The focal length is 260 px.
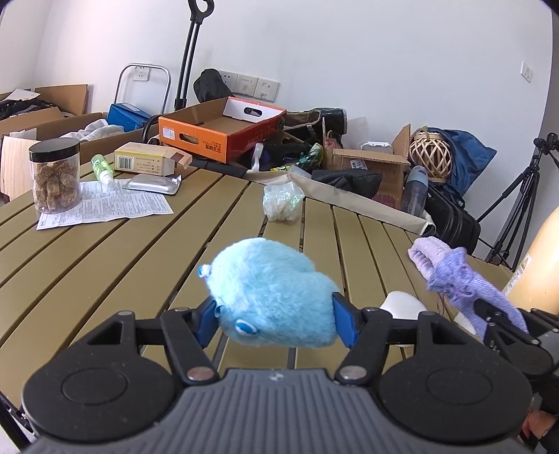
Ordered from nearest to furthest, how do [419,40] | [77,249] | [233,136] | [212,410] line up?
[212,410]
[77,249]
[233,136]
[419,40]

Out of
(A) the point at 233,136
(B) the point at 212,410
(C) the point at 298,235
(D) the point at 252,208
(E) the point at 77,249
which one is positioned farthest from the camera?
(A) the point at 233,136

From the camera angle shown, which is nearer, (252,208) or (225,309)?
(225,309)

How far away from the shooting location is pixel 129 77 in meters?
0.915

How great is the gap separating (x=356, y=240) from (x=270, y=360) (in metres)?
0.289

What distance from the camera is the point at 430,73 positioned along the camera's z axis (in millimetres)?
803

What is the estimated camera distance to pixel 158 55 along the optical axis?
86.9 centimetres

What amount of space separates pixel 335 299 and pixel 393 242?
1.293ft

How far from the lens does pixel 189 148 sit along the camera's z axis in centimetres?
58.7

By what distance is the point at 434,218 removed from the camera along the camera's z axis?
61.3cm

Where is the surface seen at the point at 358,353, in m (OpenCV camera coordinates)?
(0.024, 0.035, 0.068)

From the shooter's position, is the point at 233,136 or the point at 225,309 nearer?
the point at 225,309

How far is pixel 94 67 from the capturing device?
874mm

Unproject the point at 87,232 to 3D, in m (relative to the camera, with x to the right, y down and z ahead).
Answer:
(-0.239, -0.001, 0.264)

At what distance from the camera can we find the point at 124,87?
36.90 inches

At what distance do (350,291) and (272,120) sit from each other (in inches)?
21.83

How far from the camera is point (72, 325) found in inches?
6.26

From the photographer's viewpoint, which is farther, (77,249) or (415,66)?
(415,66)

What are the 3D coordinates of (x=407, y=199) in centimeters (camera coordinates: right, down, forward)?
(36.3, -9.6, 66.3)

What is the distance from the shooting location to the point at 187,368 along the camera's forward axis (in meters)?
0.061

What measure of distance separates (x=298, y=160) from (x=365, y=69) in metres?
0.592

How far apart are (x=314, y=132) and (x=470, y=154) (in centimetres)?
64.0

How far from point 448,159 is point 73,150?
3.616 feet
